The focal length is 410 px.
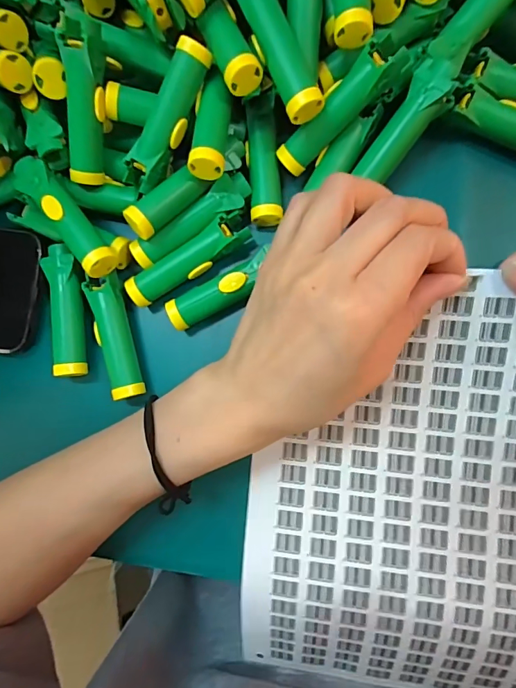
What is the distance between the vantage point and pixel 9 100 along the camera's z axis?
24.8 centimetres

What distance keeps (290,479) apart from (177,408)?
0.275 ft

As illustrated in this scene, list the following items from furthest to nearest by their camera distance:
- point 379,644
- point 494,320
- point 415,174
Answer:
point 415,174
point 379,644
point 494,320

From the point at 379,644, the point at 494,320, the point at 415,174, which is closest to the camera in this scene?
the point at 494,320

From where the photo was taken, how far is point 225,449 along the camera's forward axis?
0.20 metres

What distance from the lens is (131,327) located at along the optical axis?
255mm

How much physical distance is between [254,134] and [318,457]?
0.635 feet

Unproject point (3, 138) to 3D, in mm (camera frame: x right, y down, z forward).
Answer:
(-139, -112, 226)

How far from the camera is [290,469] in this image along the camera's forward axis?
0.24 m

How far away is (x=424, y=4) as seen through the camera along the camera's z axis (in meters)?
0.22

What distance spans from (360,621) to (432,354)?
15.5 centimetres

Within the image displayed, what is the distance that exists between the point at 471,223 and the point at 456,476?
0.563 ft

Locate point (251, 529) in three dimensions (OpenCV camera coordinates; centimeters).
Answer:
(-0.4, 10.8, 24.0)

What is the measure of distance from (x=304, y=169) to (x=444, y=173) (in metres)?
0.09

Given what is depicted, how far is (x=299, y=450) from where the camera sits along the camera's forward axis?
0.24 meters

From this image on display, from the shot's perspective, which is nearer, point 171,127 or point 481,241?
point 171,127

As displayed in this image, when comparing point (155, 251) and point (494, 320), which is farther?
point (155, 251)

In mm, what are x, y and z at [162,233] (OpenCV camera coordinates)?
(-56, -66, 245)

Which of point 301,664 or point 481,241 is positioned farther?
point 481,241

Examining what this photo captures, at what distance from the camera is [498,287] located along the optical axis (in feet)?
0.68

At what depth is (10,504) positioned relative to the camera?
0.21 m

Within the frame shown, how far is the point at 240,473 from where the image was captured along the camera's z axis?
0.24 meters

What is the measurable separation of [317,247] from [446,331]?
0.09 m
